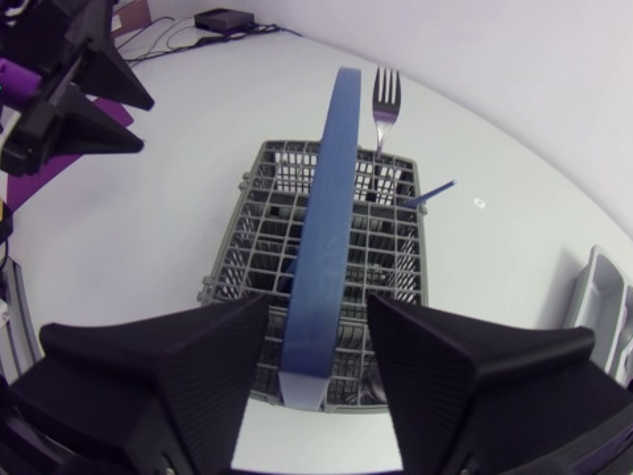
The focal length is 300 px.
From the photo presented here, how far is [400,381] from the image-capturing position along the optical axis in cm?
8.7

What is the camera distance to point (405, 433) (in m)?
0.080

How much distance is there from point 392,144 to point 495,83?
0.301m

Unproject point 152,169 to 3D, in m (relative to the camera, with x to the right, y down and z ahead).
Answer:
(-0.263, -0.105, 0.420)

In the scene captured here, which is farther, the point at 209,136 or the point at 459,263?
the point at 209,136

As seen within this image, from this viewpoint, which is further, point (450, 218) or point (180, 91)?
point (180, 91)

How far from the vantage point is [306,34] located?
2.477ft

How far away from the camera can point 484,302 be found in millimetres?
316

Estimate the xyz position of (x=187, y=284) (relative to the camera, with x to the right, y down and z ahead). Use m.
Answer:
(-0.147, 0.055, 0.319)

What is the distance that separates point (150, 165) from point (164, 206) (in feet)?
0.336

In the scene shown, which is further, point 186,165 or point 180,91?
point 180,91

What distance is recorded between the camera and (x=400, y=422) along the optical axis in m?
0.085

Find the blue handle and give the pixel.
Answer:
(327, 172)

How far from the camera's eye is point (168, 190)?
39.5 cm

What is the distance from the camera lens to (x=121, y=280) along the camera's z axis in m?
0.314

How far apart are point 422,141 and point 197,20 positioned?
37.22 inches

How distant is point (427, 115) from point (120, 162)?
58.2 centimetres

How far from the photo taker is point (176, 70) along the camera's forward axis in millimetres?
629
